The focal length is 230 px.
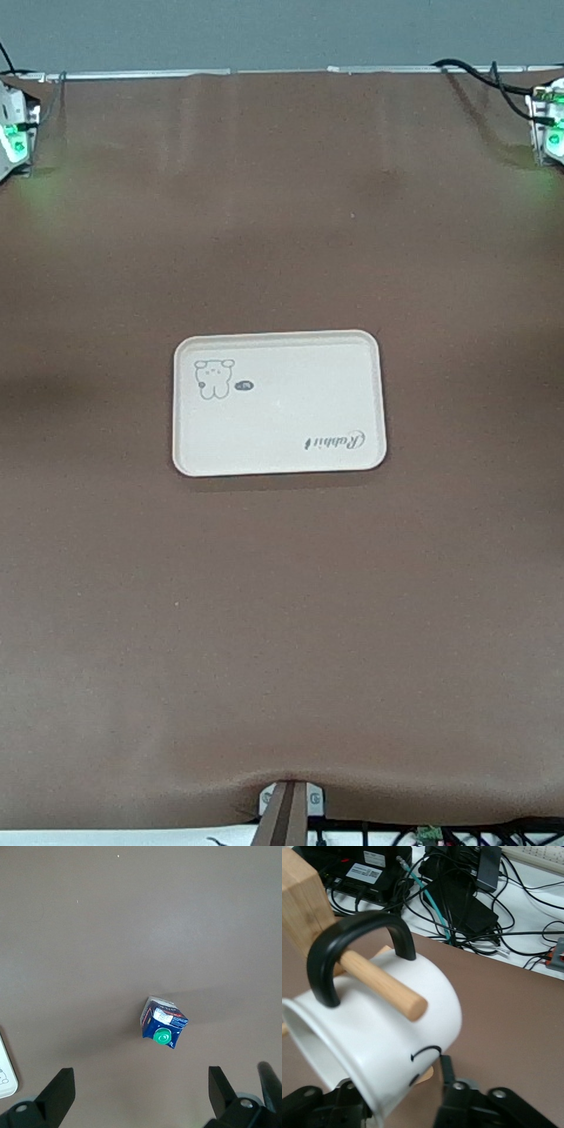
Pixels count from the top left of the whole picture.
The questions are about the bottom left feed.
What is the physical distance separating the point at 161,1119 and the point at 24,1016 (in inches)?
19.66

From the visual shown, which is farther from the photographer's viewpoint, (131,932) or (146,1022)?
(131,932)

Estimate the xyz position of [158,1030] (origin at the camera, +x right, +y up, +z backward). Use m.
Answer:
(0.033, -0.083, -0.430)

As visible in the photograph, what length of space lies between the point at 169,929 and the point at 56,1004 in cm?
37.3

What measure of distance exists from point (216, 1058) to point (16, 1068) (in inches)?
22.84

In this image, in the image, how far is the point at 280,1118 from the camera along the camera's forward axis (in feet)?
0.303

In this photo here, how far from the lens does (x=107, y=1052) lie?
0.657 meters

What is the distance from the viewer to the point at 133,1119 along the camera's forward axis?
2.231 feet

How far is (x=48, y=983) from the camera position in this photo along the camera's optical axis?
64.1 centimetres

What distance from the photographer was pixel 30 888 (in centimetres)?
61.2

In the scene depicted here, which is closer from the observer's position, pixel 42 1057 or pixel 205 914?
pixel 205 914

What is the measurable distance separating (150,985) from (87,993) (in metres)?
0.177

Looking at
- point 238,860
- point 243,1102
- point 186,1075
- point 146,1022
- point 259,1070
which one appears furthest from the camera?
point 186,1075

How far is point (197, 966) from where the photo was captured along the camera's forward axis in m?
0.614

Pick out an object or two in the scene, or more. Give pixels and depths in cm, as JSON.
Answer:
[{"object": "milk", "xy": [163, 1022], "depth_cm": 42.9}]

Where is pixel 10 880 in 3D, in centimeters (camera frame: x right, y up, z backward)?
(-33.8, 27.8, -61.3)

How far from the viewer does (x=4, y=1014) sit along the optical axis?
65.7cm

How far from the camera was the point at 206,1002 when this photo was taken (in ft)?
2.050
